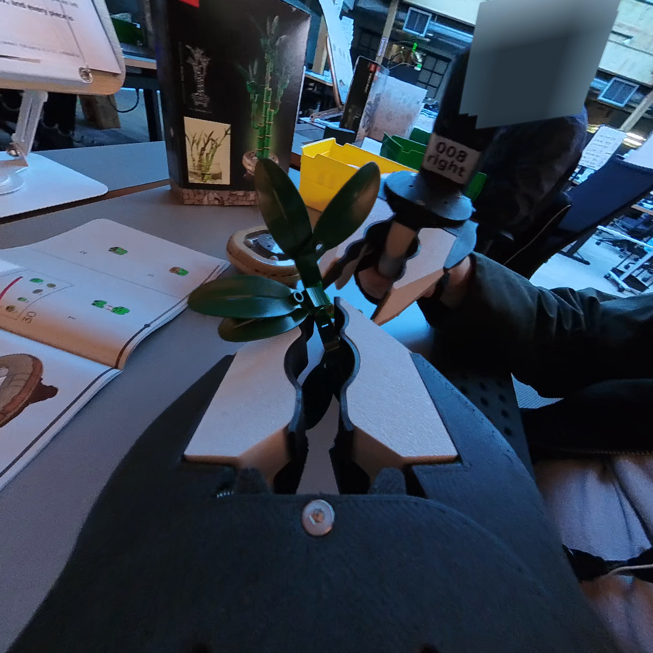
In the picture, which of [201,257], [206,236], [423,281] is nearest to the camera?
[423,281]

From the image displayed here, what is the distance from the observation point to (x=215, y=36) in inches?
13.38

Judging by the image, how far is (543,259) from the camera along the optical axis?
101.9cm

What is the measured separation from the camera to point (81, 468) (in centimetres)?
17.2

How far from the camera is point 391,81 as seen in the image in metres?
1.28

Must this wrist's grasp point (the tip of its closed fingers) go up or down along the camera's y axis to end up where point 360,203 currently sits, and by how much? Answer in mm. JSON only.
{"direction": "up", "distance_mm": 32}

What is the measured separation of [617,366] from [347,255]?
1.097 ft

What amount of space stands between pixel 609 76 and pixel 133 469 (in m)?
8.25

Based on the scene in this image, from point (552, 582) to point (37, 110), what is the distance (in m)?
0.56

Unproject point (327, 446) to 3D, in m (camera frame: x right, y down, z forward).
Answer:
(0.000, 0.098, 0.224)

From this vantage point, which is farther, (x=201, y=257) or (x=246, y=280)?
(x=201, y=257)

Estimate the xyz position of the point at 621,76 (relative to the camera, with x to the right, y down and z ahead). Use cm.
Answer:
(507.9, -430.0, 471.6)

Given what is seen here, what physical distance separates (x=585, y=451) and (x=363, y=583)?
38.3 cm

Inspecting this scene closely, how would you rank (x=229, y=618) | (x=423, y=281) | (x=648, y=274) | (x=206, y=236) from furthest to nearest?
(x=648, y=274) > (x=206, y=236) > (x=423, y=281) > (x=229, y=618)

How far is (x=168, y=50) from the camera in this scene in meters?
0.33

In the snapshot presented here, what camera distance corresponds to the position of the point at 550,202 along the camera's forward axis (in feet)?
2.90

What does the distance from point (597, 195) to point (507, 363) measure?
3.764 feet

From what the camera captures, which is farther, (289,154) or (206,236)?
(289,154)

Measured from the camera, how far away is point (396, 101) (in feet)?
4.32

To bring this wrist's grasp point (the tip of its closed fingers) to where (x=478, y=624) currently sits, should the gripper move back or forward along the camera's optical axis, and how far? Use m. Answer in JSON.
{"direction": "back", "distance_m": 0.114}

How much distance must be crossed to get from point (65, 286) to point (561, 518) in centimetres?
51.1

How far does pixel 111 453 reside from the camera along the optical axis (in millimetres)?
181

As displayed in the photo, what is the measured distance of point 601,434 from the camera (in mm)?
283

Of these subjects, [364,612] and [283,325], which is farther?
[283,325]

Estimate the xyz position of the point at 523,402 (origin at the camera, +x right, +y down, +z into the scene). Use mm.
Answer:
(274, 106, 381)

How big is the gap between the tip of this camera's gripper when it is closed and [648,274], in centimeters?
500.8

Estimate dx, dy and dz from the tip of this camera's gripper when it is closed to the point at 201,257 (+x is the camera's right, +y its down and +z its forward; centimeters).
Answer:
(-16.3, -7.6, 20.6)
